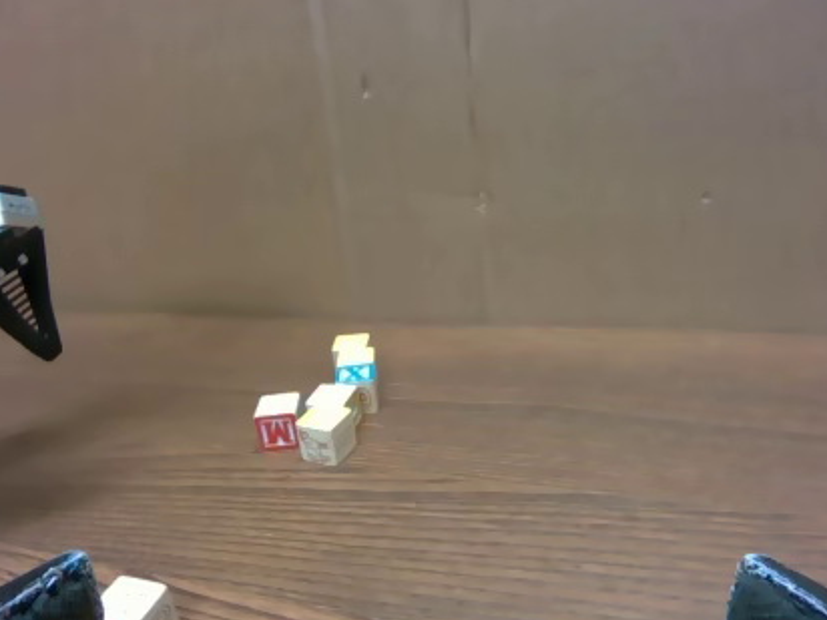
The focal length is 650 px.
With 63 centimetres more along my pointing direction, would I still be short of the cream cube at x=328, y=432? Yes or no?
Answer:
no
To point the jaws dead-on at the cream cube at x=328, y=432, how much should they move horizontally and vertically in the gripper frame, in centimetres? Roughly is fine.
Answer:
It's 6 centimetres to the left and 16 centimetres down in the gripper's frame.
